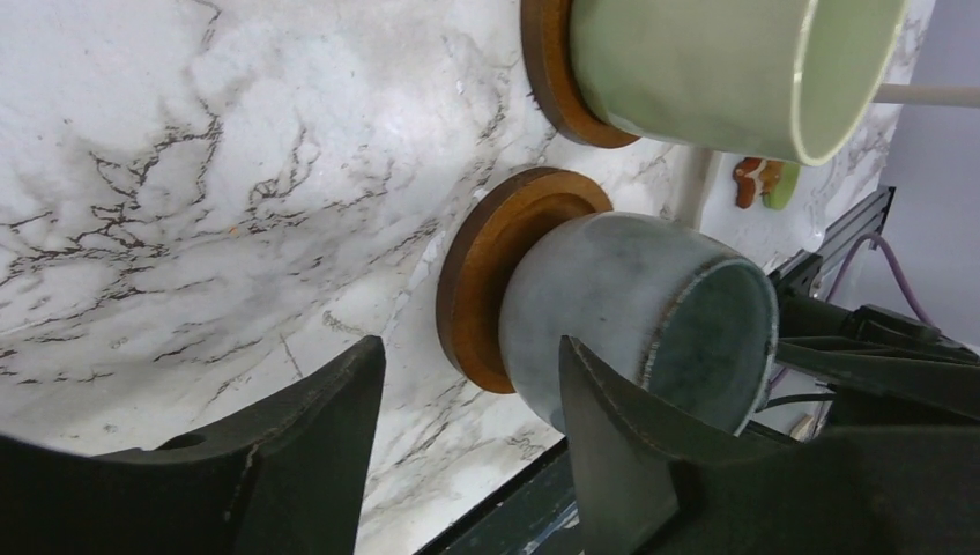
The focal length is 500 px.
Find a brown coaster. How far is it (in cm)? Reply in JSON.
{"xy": [546, 197], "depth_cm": 21.5}
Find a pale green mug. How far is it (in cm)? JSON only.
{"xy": [736, 75], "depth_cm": 14.6}
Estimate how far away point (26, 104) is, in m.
0.11
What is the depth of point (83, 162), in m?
0.12
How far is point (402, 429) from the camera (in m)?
0.22
